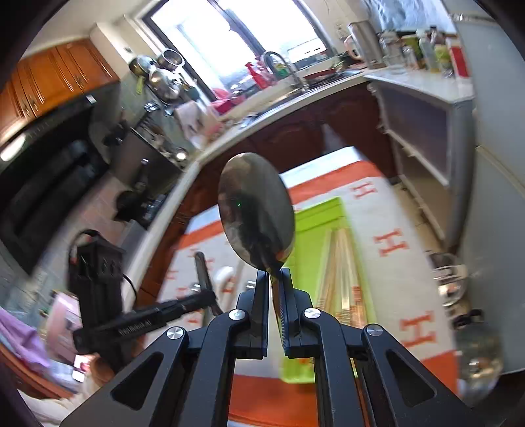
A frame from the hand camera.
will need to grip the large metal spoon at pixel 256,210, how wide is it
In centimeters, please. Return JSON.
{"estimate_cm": 3.7}

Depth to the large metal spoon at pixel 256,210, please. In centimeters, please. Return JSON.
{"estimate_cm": 9.0}

